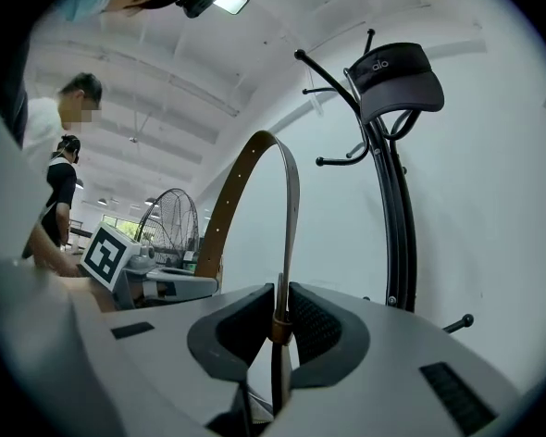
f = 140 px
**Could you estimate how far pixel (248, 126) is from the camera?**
Roughly 1.553 m.

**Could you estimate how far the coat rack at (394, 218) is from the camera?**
Roughly 0.172 m.

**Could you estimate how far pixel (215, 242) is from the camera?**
Roughly 0.209 m.

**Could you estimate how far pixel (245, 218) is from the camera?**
Roughly 1.130 m.

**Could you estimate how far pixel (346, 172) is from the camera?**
Roughly 0.548 m.

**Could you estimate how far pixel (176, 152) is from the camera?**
Roughly 3.274 m.

